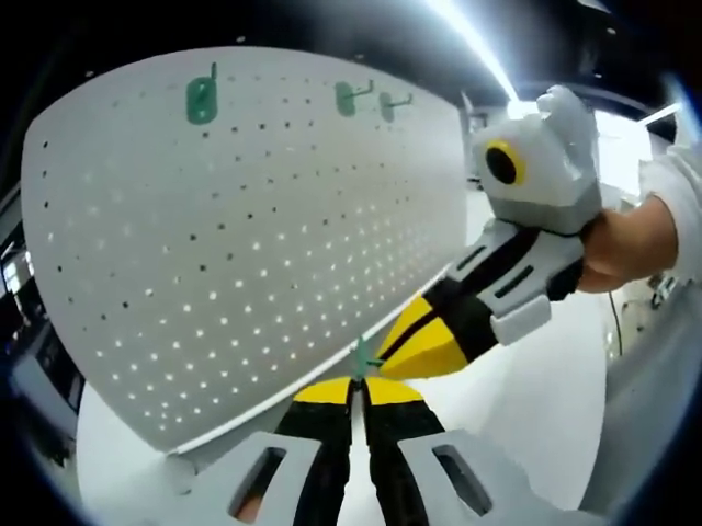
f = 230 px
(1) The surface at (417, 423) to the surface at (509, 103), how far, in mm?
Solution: 5481 mm
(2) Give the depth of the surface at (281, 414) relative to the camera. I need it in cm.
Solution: 21.6 cm
